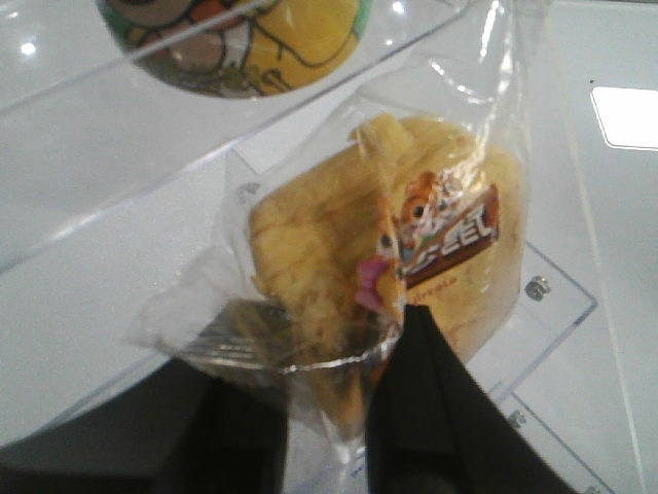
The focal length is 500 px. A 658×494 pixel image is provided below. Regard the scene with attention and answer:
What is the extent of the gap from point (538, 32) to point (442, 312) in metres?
0.400

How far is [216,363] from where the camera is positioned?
0.088 m

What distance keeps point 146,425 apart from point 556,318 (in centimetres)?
28.4

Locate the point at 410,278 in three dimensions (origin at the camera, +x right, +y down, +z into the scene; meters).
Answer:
(0.019, 0.013, 0.120)

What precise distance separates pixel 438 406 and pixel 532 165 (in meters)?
0.323

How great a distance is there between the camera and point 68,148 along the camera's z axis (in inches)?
13.95

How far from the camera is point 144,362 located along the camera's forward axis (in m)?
0.276

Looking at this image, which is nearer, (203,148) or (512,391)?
(512,391)

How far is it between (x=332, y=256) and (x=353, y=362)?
27 mm

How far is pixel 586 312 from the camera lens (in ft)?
1.005

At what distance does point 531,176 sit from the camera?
1.182 ft

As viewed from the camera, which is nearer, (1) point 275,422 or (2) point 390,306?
(1) point 275,422

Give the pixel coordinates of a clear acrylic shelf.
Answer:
[535,298]

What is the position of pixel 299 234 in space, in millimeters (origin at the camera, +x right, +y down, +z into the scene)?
(-7, 2, 114)

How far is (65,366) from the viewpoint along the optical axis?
0.895ft

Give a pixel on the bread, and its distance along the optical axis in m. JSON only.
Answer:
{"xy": [411, 237], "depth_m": 0.117}

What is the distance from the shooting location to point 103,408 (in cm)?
7.7

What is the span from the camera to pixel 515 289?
6.70 inches

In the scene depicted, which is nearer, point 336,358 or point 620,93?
point 336,358
